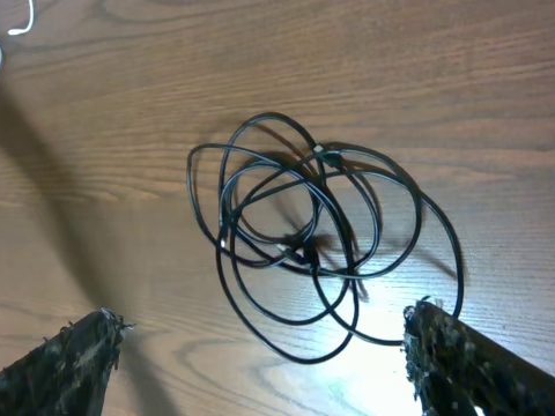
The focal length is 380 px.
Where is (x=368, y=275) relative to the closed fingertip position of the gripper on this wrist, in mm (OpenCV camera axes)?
(95, 31, 278)

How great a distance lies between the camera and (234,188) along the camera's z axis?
1.389 feet

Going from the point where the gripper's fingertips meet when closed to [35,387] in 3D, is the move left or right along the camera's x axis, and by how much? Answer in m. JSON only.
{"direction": "left", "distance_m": 0.034}

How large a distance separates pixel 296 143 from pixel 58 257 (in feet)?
1.432

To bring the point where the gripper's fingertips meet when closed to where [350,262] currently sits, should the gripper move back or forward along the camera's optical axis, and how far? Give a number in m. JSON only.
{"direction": "forward", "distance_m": 0.283}

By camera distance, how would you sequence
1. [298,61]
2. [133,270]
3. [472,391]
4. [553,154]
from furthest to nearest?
[133,270], [298,61], [553,154], [472,391]

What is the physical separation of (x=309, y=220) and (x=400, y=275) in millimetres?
102

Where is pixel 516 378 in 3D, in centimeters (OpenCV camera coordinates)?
(3.8, 2.7, 6.2)

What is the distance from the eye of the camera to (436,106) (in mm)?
331

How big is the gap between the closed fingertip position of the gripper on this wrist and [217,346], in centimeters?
40.2

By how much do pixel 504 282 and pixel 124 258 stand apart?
445 mm

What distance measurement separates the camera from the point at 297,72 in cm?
37.5

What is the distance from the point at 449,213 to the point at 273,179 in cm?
17.0

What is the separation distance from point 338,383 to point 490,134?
28.5cm

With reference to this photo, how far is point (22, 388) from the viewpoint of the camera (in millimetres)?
57

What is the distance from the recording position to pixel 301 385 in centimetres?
42.6

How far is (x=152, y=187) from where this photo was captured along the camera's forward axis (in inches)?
18.57

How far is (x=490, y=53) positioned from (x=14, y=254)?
732 millimetres

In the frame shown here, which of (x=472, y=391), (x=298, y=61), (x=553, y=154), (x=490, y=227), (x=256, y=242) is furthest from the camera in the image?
(x=256, y=242)

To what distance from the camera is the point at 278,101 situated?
0.387 meters

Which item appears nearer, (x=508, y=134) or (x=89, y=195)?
(x=508, y=134)

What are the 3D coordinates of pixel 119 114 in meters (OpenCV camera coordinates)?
(-0.207, -0.122, 0.477)

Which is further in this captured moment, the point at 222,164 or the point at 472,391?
the point at 222,164

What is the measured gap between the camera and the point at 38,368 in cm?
6.2

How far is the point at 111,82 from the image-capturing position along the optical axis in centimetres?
47.4

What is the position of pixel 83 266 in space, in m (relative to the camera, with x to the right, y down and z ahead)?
(-0.294, 0.089, 0.548)

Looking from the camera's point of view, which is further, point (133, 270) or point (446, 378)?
point (133, 270)
